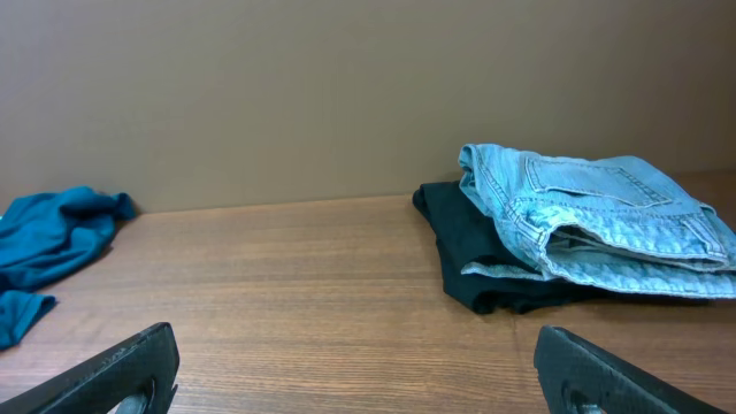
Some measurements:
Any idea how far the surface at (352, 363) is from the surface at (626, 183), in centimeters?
37.2

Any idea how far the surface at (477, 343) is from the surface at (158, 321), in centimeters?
34.5

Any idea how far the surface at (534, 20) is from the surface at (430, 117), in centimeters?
18.3

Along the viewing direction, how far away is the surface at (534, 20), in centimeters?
48.4

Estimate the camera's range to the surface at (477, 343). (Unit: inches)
12.9

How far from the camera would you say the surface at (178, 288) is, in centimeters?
47.6

